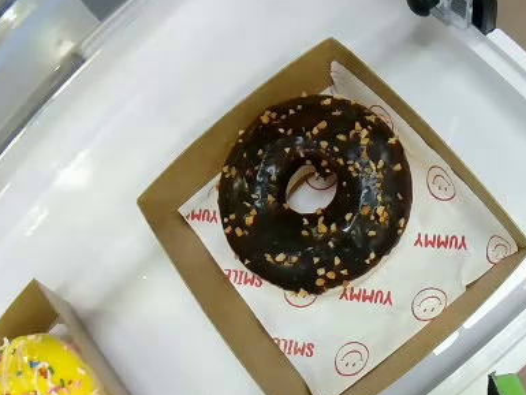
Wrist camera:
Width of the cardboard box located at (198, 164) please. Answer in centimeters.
Roughly 13.6 centimeters
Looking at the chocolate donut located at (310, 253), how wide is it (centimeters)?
Roughly 9.1 centimeters
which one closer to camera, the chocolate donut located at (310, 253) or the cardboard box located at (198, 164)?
The chocolate donut
